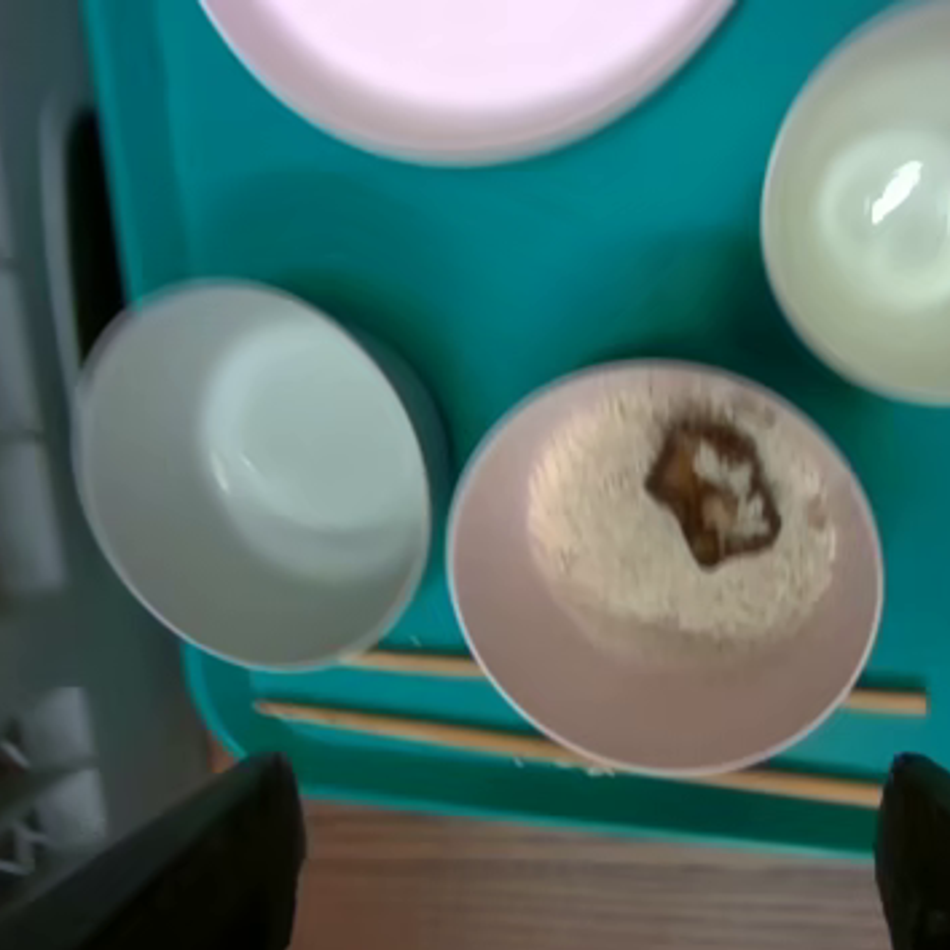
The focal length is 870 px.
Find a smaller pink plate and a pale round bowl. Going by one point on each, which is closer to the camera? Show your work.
Smaller pink plate: at (470, 81), depth ≈ 25.9 cm
Pale round bowl: at (256, 444), depth ≈ 30.8 cm
Compare the depths: 25.9 < 30.8
Closer to the camera: smaller pink plate
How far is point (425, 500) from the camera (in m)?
0.248
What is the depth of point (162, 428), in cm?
29.3
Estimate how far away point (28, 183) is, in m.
0.260
